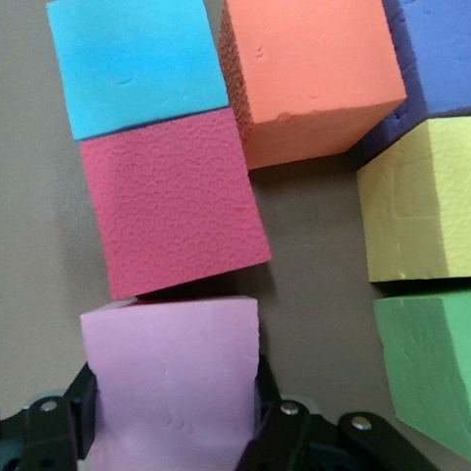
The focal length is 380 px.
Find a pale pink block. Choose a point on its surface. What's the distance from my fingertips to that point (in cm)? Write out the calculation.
Where the fingertips would meet: pixel (179, 383), depth ≈ 16.4 cm
Pale pink block: pixel (173, 365), depth ≈ 13.1 cm
Forward = object depth − fingertip depth = 13.1 − 16.4 = -3.3 cm
Right of the fingertips ≈ 0.0 cm
Down from the fingertips ≈ -1.9 cm
Straight-line distance = √(forward² + right² + down²) = √((-3.3)² + 0.0² + (-1.9)²) = 3.8 cm
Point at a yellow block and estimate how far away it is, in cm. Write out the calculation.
Location: (437, 195)
Edge pixels: (434, 119), (442, 277)
Span in the image = √((442 − 434)² + (277 − 119)²) = 158 px
Real span ≈ 5.9 cm
Depth = focal length × real span / span in the image = 380 × 5.9 / 158 = 14.2 cm
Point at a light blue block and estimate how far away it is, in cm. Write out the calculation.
Location: (139, 66)
Edge pixels: (61, 72), (211, 37)
Span in the image = √((211 − 61)² + (72 − 37)²) = 154 px
Real span ≈ 5.9 cm
Depth = focal length × real span / span in the image = 380 × 5.9 / 154 = 14.6 cm
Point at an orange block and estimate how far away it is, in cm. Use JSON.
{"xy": [312, 74], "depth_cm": 14.7}
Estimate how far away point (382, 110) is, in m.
0.153
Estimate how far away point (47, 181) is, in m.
0.200
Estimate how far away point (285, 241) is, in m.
0.198
